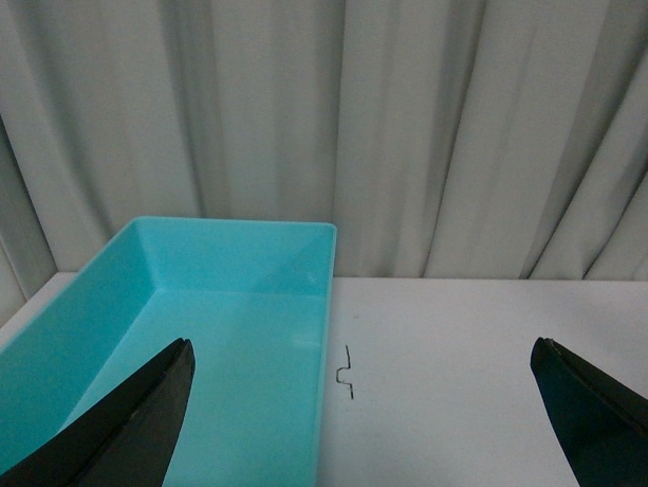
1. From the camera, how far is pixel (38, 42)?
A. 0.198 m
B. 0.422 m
B
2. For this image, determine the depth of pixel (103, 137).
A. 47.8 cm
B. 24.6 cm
A
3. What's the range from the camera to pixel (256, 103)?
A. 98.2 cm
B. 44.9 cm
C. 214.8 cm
B
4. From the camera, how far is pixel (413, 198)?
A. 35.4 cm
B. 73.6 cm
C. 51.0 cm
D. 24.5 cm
C
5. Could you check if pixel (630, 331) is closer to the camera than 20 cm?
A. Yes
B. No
B
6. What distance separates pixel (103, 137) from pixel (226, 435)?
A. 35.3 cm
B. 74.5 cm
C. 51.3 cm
A
